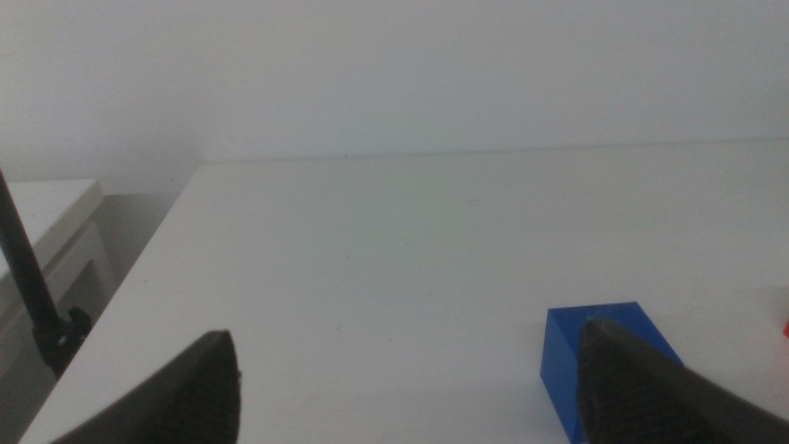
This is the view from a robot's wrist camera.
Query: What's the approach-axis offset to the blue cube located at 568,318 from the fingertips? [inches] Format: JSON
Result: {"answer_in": 6.4}
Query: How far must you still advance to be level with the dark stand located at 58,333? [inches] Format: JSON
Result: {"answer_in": 11.1}
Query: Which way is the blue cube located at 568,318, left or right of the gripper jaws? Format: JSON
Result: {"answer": "right"}
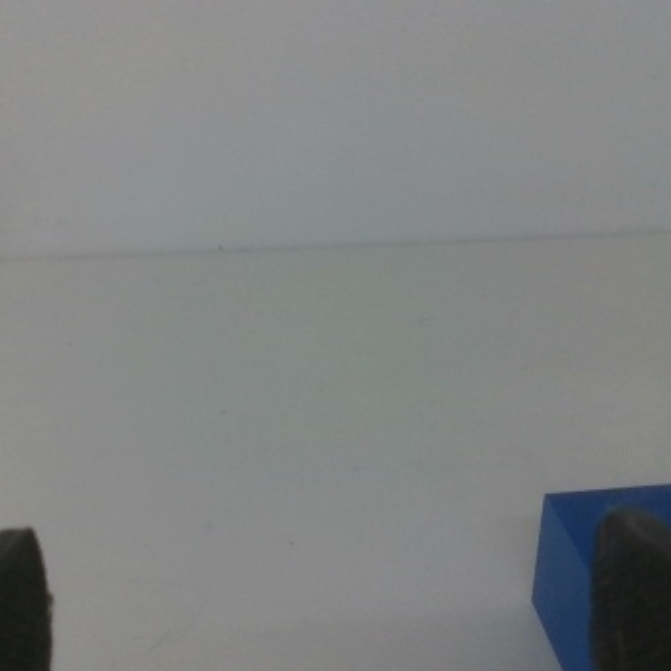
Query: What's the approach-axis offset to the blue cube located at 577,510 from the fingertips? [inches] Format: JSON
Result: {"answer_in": 6.4}
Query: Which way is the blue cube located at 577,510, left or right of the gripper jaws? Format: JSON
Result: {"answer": "right"}
